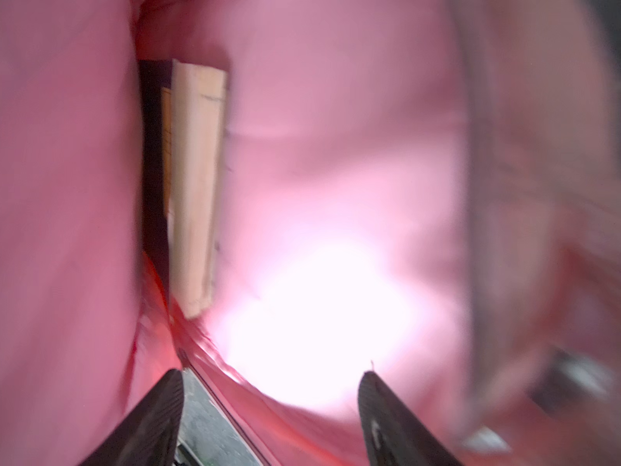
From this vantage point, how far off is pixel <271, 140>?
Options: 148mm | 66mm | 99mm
148mm
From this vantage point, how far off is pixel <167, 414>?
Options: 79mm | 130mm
79mm
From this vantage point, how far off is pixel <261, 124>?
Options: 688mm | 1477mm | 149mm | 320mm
149mm
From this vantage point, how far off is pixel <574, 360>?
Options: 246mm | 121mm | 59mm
121mm
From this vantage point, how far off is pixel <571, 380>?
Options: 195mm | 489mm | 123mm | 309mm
123mm
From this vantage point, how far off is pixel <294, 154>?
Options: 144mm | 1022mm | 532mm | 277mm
144mm
